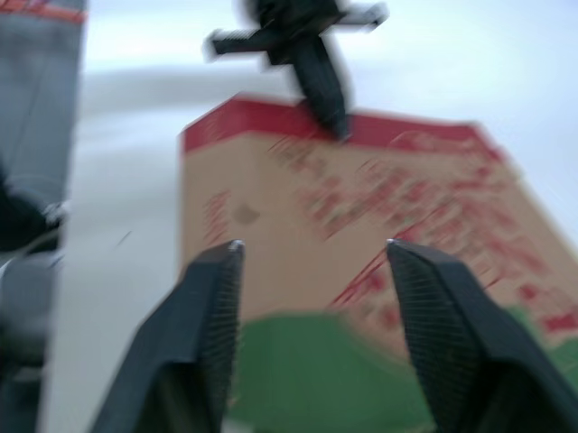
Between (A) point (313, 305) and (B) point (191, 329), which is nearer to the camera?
(B) point (191, 329)

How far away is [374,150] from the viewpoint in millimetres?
239

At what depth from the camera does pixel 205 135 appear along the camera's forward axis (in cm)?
22.6

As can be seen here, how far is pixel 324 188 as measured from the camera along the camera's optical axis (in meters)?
0.20

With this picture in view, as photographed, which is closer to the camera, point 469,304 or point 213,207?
point 469,304

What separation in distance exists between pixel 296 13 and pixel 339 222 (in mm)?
138

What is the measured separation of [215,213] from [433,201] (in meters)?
0.13

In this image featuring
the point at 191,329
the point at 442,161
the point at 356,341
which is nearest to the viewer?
the point at 191,329

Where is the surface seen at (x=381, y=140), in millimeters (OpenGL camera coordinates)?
(64, 54, -249)

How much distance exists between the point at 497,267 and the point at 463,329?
6.30 inches

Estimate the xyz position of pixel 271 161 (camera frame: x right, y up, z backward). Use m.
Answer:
(-0.011, 0.033, -0.206)

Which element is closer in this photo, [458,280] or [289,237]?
[458,280]

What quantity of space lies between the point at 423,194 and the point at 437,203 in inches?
0.41

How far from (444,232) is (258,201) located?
0.11 m

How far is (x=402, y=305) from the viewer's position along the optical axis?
92 mm

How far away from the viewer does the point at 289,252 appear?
0.550ft

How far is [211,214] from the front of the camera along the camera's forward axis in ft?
0.61

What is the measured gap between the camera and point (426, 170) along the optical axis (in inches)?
9.44

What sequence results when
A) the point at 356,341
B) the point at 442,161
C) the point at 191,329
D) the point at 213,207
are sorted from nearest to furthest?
the point at 191,329 < the point at 356,341 < the point at 213,207 < the point at 442,161

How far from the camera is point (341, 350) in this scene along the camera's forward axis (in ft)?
0.44

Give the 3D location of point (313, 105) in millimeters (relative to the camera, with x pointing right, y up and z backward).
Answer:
(15, 72, -228)

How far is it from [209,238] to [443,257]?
4.89 inches

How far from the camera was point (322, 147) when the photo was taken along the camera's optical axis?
22.6 centimetres
